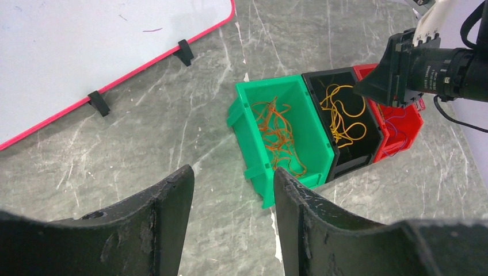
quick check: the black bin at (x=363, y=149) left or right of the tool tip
The answer is right.
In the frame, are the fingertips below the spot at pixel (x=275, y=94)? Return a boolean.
True.
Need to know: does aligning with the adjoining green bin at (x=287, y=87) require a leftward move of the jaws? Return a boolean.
false
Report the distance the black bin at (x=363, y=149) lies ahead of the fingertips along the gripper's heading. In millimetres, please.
Still 199 mm.
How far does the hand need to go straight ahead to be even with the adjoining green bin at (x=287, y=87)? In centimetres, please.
23.8 cm or so.
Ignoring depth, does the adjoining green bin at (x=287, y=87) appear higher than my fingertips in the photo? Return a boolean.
True.
